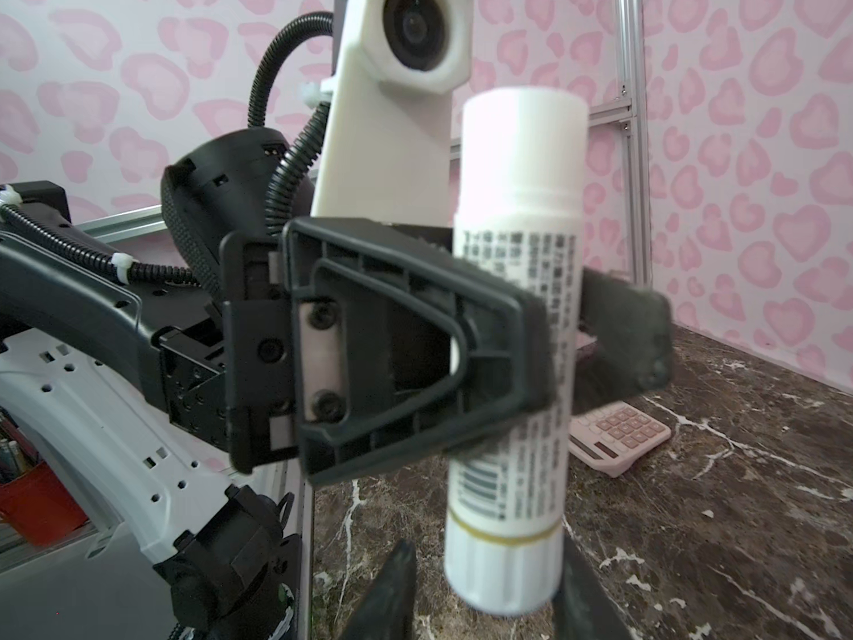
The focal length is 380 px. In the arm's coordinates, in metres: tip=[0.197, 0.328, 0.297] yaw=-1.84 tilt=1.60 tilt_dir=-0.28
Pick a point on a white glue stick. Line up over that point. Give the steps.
White glue stick: pixel (524, 128)
Where the gripper would land: (476, 530)
Error right in the image ≈ 0.026 m
Error up in the image ≈ 0.005 m
Image right, in the arm's axes = (cos(yaw), sin(yaw)) = (cos(-1.84), sin(-1.84)) = (-0.266, -0.964)
Image up, in the arm's axes = (-sin(yaw), cos(yaw)) = (0.964, -0.266)
Move = error right × image right + error up × image up = 0.026 × (-0.266, -0.964) + 0.005 × (0.964, -0.266) = (-0.002, -0.026) m
New position = tip + move = (0.197, 0.328) + (-0.002, -0.026) = (0.195, 0.302) m
Length of the move = √((-0.002)² + (-0.026)²) = 0.026 m
Lined up already (within 0.02 m)? 0.026 ≥ 0.02, so no
